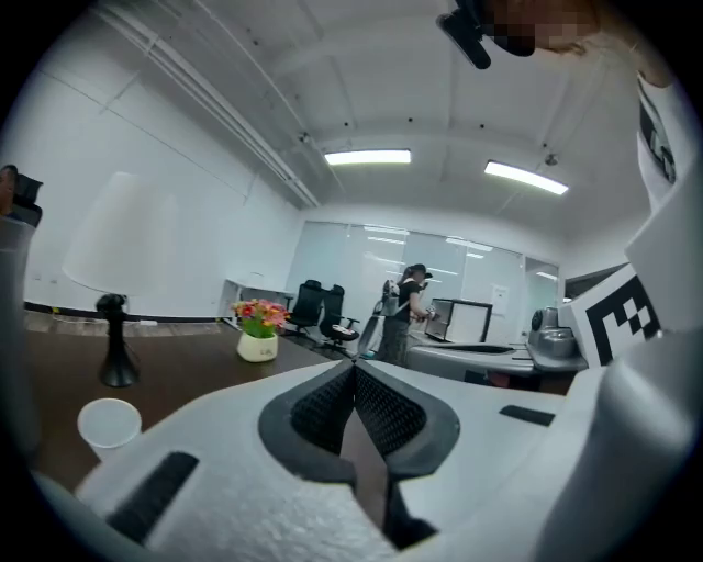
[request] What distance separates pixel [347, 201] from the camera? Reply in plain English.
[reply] The distance between the lens and pixel [347, 201] is 316 cm.
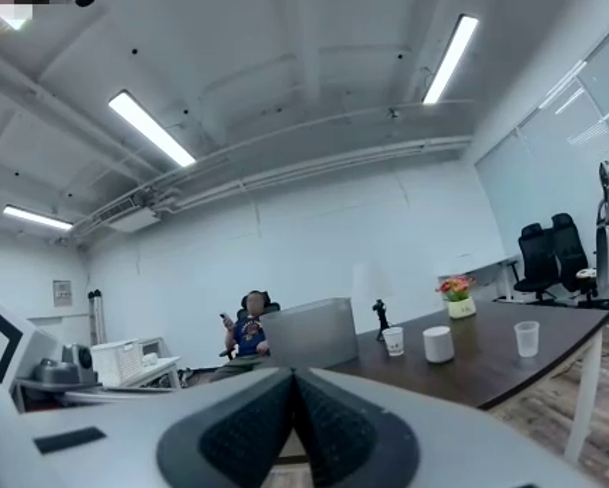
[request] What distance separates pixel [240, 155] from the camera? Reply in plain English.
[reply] The distance between the lens and pixel [240, 155] is 320 cm.
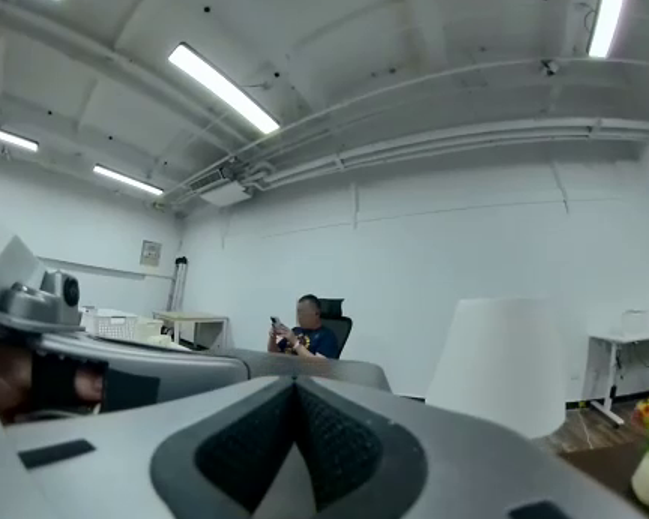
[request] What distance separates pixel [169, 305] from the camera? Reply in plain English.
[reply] The distance between the lens and pixel [169, 305] is 431 cm.
